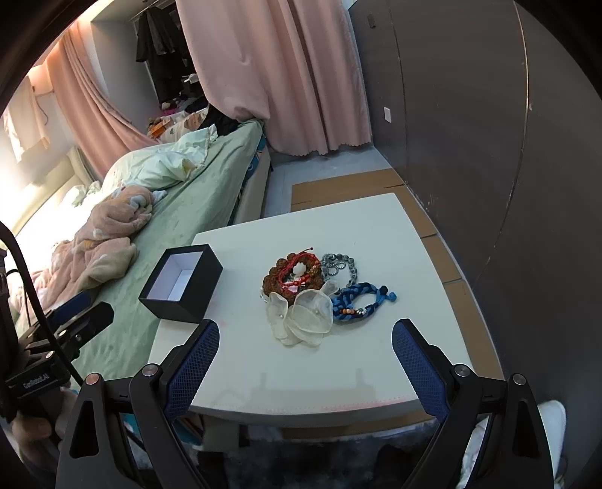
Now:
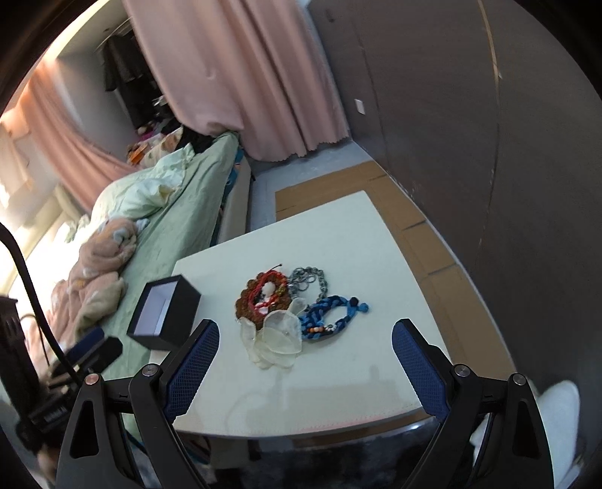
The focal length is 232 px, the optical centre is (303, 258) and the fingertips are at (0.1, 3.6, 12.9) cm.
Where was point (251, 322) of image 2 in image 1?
[283, 298]
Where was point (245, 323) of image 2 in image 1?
[275, 298]
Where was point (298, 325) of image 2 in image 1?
[330, 305]
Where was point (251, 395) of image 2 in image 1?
[274, 371]
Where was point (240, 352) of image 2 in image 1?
[264, 328]
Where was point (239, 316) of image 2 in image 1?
[267, 292]
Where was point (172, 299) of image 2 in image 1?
[196, 268]
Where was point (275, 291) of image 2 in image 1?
[306, 272]
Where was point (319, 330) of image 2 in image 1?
[351, 312]
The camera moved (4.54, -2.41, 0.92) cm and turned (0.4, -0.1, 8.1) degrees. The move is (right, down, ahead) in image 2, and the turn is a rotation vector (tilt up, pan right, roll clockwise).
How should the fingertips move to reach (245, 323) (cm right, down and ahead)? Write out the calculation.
In image 1: (275, 298)
Lens distortion: too large to triangulate
Depth by eye ≈ 26.7 cm
Right of the camera ≈ -7.1 cm
Down from the camera ≈ 7.9 cm
From the fingertips = (right, down, depth) − fingertips = (-7.1, 7.9, 26.7) − (0.1, 3.6, 12.9) = (-7.2, 4.3, 13.8) cm
Is that point where the fingertips would close? no
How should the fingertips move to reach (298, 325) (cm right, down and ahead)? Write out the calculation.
In image 1: (330, 305)
Lens distortion: small
Without the rotation = (330, 305) rotated by (-0.4, 0.1, -8.1) degrees = (337, 302)
Shift in x = 337 − 298 = 39 px
Pixels from centre = 337 − 303 = 34 px
Depth = (focal length × move right − pixels from centre × move ahead) ÷ shift = (232 × 4.54 − 34 × 0.92) ÷ 39 = (1053.28 − 31.28) ÷ 39 = 1022 ÷ 39 = 26.2 cm
Right of the camera = (x − centre x) × depth ÷ focal length = (298 − 303) × 26.2 ÷ 232 = -0.6 cm
Down from the camera = (y − centre y) × depth ÷ focal length = (325 − 258) × 26.2 ÷ 232 = 7.6 cm
From the fingertips = (right, down, depth) − fingertips = (-0.6, 7.6, 26.2) − (0.1, 3.6, 12.9) = (-0.7, 4.0, 13.3) cm
Is that point where the fingertips would close? no
